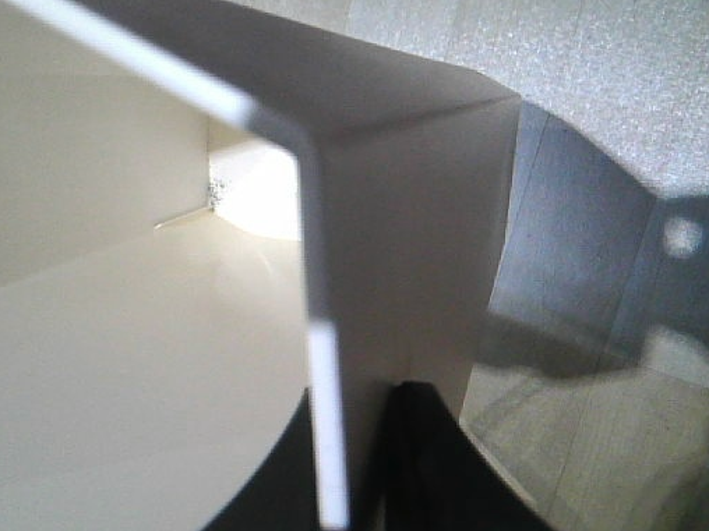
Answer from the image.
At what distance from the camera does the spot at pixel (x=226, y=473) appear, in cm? approx. 29.7 centimeters
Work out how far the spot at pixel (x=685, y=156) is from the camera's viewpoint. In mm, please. approx. 642 millimeters
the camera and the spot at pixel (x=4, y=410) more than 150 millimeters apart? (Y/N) Y
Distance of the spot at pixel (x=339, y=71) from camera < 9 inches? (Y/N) Y
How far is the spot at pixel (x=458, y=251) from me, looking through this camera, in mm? approx. 197 millimeters
